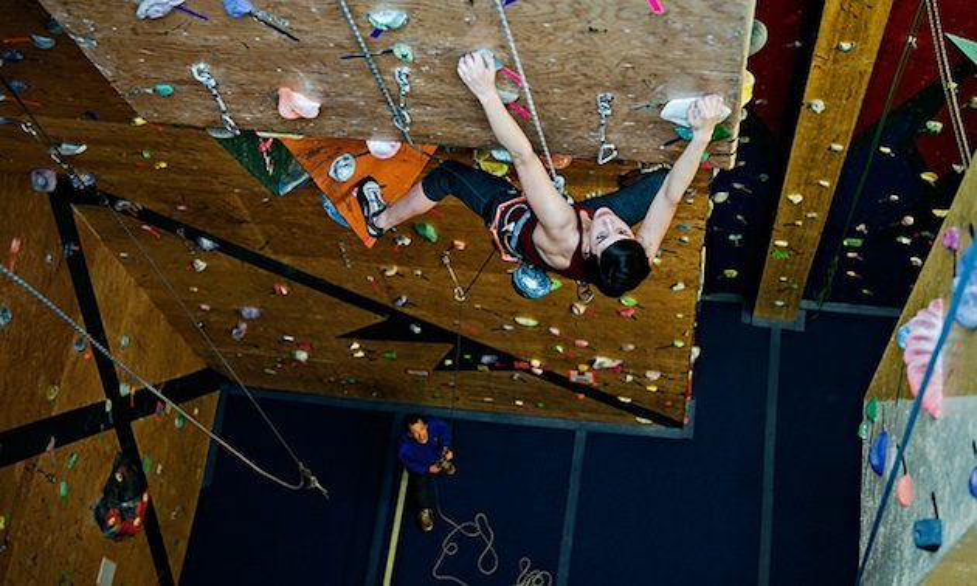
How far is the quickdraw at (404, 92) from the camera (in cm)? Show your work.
Edge pixels: (404, 65), (404, 129)
True span ≈ 17.1 cm
Span in pixels = 129 - 65 = 64 px
Focal length ≈ 1340 px
Depth = focal length * true span / span in pixels = 1340 * 17.1 / 64 = 358.0 cm
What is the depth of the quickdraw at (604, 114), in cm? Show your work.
Edge pixels: (607, 92), (606, 163)
True span ≈ 19.0 cm
Span in pixels = sqrt((607 - 606)^2 + (163 - 92)^2) = 71 px
Depth = focal length * true span / span in pixels = 1340 * 19.0 / 71 = 358.6 cm
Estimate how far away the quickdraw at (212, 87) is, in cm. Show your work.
Edge pixels: (195, 62), (238, 134)
True span ≈ 23.0 cm
Span in pixels = sqrt((238 - 195)^2 + (134 - 62)^2) = 84 px
Depth = focal length * true span / span in pixels = 1340 * 23.0 / 84 = 366.9 cm
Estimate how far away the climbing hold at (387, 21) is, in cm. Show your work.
Edge pixels: (367, 20), (408, 16)
True span ≈ 9.7 cm
Span in pixels = sqrt((408 - 367)^2 + (20 - 16)^2) = 41 px
Depth = focal length * true span / span in pixels = 1340 * 9.7 / 41 = 317.0 cm
